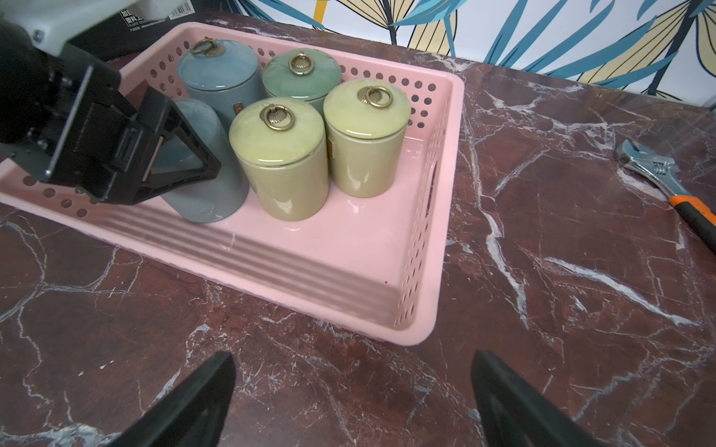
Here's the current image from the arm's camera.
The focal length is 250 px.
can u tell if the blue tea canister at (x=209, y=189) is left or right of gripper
left
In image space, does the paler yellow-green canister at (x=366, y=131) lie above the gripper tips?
yes
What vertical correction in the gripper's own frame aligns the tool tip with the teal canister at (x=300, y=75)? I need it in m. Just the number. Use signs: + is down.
-0.096
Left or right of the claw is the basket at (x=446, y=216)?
right
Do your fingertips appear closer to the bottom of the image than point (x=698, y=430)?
no
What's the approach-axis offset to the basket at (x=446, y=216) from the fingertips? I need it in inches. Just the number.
4.0
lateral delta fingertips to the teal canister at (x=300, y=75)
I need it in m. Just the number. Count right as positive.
-0.051
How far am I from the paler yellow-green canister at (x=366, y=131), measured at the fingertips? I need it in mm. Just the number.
171
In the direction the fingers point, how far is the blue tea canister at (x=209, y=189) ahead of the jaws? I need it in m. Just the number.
0.158
